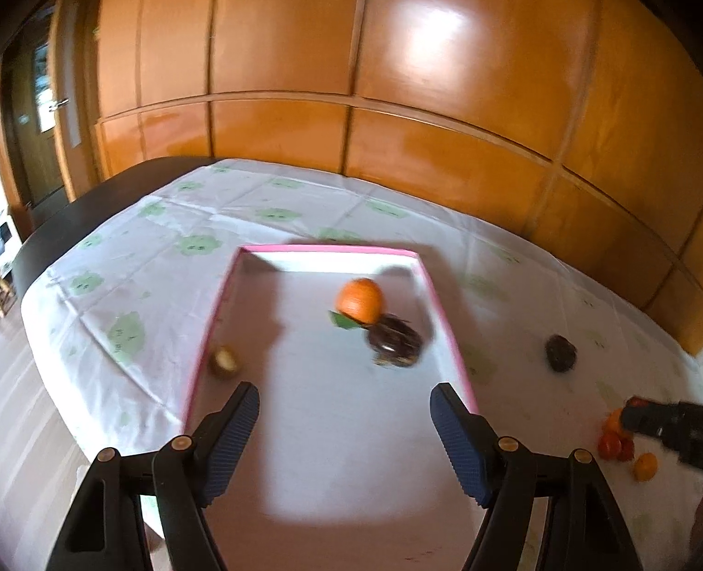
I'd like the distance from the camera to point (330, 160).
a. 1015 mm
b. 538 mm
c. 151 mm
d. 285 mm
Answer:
b. 538 mm
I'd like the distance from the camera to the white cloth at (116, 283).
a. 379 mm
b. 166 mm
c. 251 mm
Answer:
c. 251 mm
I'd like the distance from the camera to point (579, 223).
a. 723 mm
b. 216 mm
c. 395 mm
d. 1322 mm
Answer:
c. 395 mm
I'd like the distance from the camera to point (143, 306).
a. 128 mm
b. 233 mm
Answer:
b. 233 mm
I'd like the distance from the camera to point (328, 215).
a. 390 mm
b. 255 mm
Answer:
a. 390 mm
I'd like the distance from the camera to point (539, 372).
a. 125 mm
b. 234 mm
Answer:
b. 234 mm
